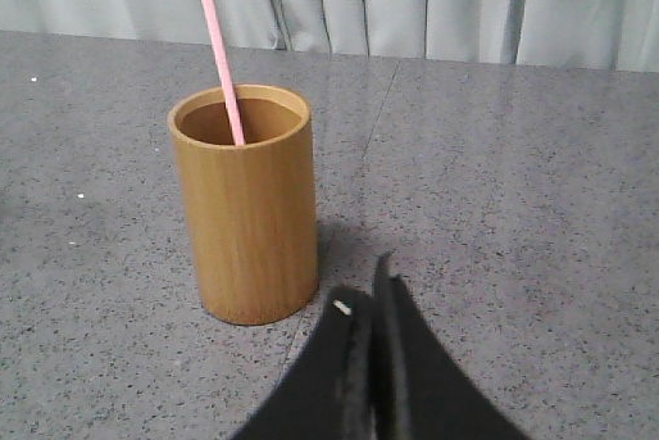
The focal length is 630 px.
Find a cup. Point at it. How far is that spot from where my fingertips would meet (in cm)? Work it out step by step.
Where the fingertips would meet: at (373, 333), depth ≈ 11.7 cm
Cup: at (249, 194), depth ≈ 34.6 cm
Forward = object depth - fingertip depth = 34.6 - 11.7 = 22.9 cm
Right of the fingertips ≈ -6.2 cm
Down from the fingertips ≈ -1.3 cm
Straight-line distance = √(forward² + right² + down²) = √(22.9² + (-6.2)² + (-1.3)²) = 23.8 cm
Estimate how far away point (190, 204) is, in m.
0.36
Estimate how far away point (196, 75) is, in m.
0.74
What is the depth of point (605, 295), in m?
0.42
